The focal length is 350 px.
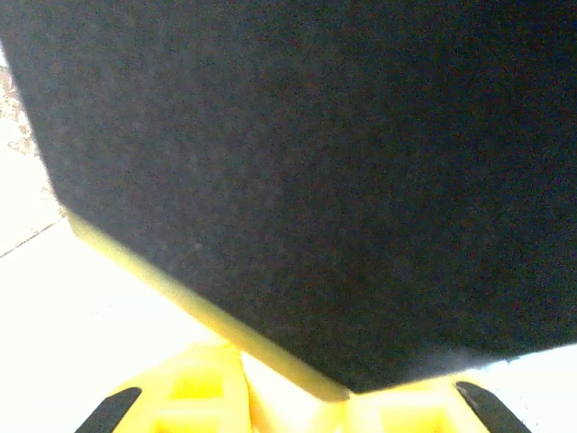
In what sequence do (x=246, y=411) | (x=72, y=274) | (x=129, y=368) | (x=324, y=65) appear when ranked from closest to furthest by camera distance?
1. (x=324, y=65)
2. (x=246, y=411)
3. (x=129, y=368)
4. (x=72, y=274)

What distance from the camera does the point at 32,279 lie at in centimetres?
36.9

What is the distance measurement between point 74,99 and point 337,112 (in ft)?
0.074

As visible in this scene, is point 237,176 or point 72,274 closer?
point 237,176

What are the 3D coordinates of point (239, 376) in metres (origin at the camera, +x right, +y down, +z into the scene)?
(-0.010, 0.029, 0.064)

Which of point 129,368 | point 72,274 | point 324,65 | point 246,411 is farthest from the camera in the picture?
point 72,274

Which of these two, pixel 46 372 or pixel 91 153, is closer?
pixel 91 153

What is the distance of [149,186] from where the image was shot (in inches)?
1.27

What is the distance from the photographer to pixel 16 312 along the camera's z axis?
1.094 ft

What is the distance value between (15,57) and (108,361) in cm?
29.7

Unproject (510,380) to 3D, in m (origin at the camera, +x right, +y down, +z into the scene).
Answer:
(0.130, 0.096, 0.205)

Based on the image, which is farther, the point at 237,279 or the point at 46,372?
the point at 46,372

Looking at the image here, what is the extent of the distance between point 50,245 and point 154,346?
236mm

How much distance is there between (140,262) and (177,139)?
0.014 metres

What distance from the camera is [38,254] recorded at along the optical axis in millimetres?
402

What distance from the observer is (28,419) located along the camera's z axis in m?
0.245

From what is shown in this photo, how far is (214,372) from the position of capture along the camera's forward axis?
0.220 ft

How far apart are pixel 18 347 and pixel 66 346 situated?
0.048m

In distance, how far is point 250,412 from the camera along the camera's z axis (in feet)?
0.212

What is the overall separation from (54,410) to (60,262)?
0.184m

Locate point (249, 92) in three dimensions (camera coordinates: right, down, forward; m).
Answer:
(-0.004, -0.010, 0.030)

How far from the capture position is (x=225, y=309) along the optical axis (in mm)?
37

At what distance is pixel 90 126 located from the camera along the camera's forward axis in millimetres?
31
